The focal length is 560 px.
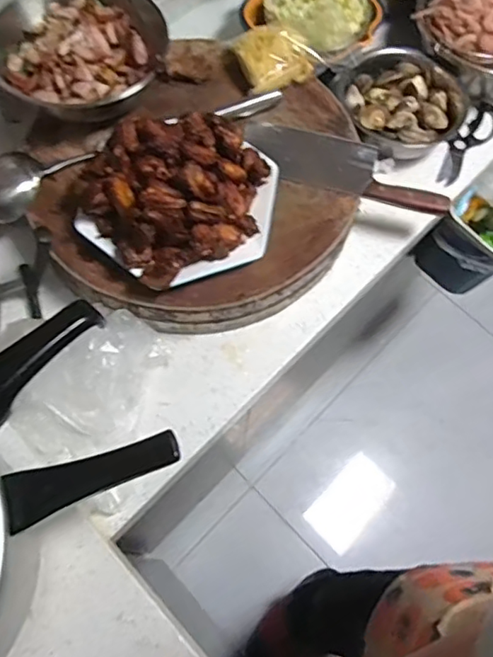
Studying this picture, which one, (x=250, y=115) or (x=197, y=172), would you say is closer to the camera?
(x=197, y=172)

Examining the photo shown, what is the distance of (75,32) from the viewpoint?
0.737 meters

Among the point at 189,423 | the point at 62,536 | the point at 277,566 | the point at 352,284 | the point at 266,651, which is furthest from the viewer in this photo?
the point at 277,566

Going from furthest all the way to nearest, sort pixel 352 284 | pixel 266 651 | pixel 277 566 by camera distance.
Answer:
pixel 277 566 → pixel 266 651 → pixel 352 284

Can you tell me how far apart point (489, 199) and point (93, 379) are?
2.443 feet

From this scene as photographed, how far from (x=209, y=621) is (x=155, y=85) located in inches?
44.49

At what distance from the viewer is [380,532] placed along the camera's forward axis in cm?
149.8

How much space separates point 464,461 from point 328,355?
1.495ft

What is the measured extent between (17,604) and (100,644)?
93mm

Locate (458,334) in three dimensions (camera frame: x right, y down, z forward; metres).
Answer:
(0.613, 0.015, 1.623)

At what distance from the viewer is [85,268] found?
2.327ft

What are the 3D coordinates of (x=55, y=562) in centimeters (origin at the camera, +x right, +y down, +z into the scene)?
(-19.9, 24.2, 61.6)

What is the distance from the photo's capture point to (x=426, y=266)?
44.80 inches

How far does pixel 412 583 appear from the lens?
29.12 inches

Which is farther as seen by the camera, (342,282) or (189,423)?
(342,282)

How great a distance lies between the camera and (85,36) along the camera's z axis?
743mm

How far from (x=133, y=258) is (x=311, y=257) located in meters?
0.227

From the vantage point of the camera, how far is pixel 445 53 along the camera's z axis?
2.772ft

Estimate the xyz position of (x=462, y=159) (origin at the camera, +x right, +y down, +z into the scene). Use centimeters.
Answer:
(34.9, -27.2, 88.1)

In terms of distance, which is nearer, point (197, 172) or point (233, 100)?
point (197, 172)

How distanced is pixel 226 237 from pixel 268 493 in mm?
970

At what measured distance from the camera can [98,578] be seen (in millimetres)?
615

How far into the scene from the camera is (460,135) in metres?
0.892
